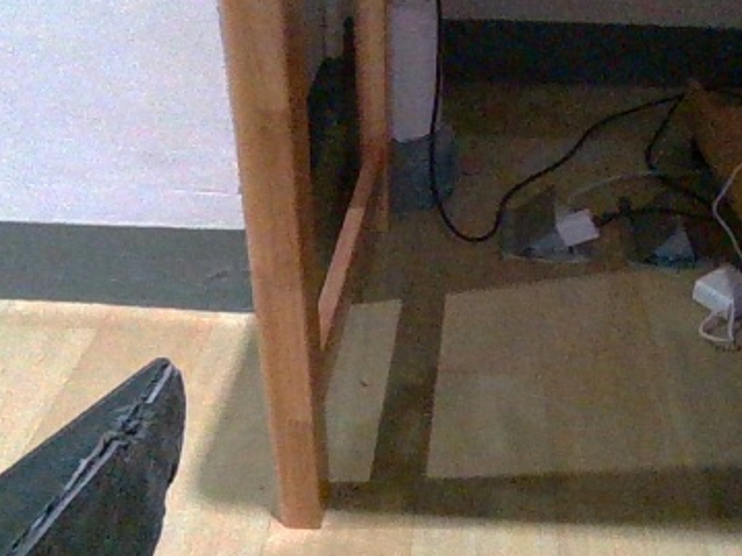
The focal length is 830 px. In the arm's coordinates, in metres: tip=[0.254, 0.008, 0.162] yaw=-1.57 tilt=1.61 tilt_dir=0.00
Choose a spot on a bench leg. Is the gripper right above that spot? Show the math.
Bench leg: at (261, 131)
Where the gripper would land: below the image
Offset right in the image ≈ -0.109 m
Offset up in the image ≈ 0.389 m
Image right, in the arm's axes = (cos(yaw), sin(yaw)) = (cos(-1.57), sin(-1.57)) = (0.001, -1.000)
Image up, in the arm's axes = (-sin(yaw), cos(yaw)) = (1.000, 0.001)
Move = offset right × image right + offset up × image up = -0.109 × (0.001, -1.000) + 0.389 × (1.000, 0.001) = (0.389, 0.109) m
Target = tip + move = (0.254, 0.008) + (0.389, 0.109) = (0.643, 0.117) m
Length of the move = √(0.389² + 0.109²) = 0.404 m
Lined up (within 0.02 m)? 0.404 ≥ 0.02, so no
